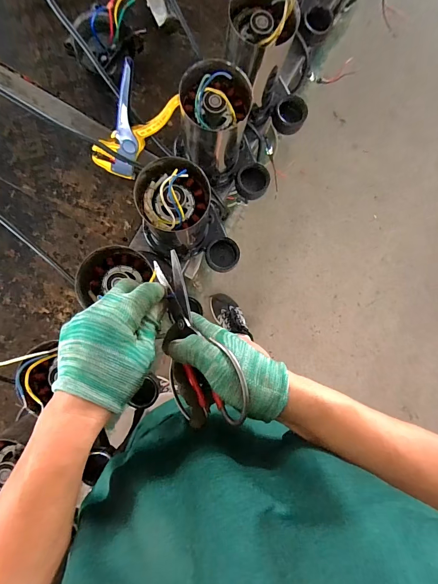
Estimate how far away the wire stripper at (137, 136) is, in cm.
49.7
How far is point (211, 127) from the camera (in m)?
0.433
